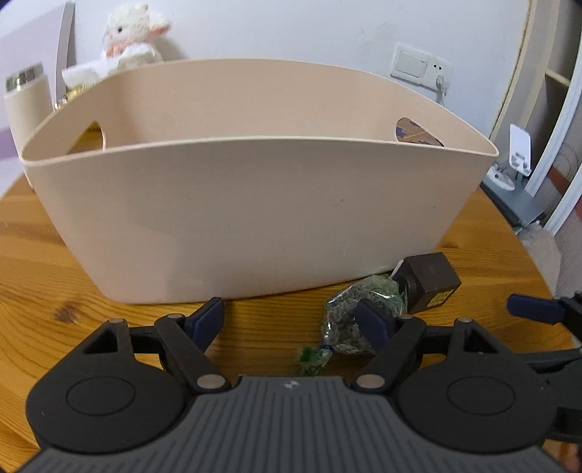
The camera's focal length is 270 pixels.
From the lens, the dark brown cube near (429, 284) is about 166 mm away.
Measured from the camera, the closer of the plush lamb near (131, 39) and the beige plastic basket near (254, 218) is the beige plastic basket.
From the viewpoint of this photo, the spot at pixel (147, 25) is 339 mm away.
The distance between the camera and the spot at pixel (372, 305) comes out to 128 mm.
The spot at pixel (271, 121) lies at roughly 279 mm from the camera.
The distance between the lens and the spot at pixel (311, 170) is 100 mm.
